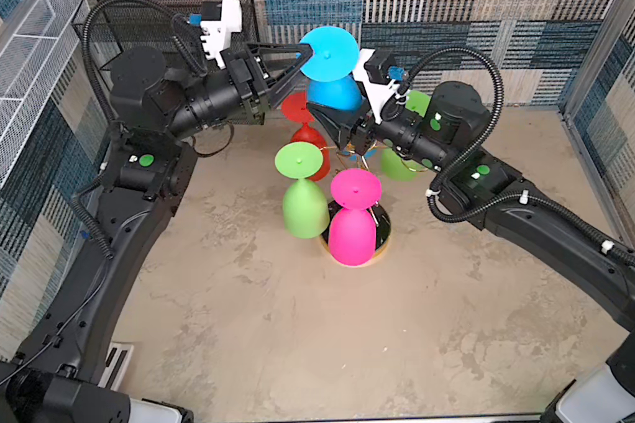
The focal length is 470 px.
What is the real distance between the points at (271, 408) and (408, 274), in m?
0.355
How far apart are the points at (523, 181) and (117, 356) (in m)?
0.730
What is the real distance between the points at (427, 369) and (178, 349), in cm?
45.1
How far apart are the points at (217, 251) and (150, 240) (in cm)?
50.8
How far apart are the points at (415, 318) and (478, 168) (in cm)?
42.9
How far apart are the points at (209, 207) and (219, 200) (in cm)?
2.6
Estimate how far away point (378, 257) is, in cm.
97.2
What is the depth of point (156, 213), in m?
0.492
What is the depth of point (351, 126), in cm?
59.8
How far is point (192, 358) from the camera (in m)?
0.851
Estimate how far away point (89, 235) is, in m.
0.466
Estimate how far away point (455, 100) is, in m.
0.539
